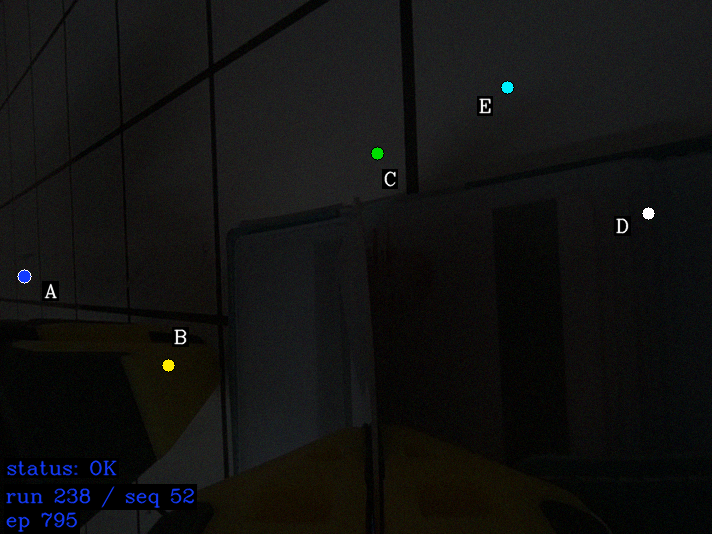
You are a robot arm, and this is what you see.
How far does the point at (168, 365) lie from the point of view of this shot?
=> 6.2 inches.
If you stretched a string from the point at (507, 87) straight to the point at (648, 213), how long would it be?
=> 1.6 inches.
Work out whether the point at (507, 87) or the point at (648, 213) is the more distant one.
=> The point at (507, 87).
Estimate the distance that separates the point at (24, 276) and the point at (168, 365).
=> 15.1 inches.
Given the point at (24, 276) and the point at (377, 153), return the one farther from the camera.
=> The point at (24, 276).
